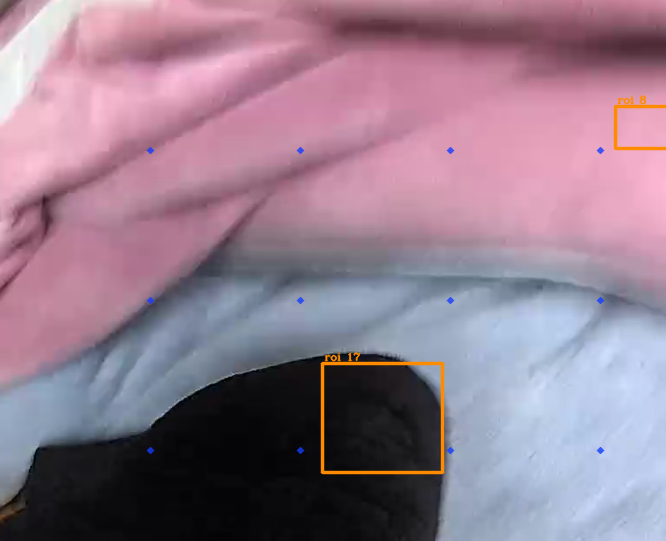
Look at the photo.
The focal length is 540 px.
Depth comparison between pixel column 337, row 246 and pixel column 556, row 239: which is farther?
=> Pixel column 337, row 246.
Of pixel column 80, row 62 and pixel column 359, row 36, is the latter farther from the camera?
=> No.
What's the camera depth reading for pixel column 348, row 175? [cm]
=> 14.6 centimeters.
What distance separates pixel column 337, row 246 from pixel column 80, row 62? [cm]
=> 10.2 centimeters.
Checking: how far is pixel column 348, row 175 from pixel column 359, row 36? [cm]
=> 3.9 centimeters.
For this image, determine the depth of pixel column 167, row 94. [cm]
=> 14.5 centimeters.
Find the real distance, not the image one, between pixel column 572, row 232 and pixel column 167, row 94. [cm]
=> 11.5 centimeters.
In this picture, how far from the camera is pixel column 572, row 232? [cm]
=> 12.7 centimeters.
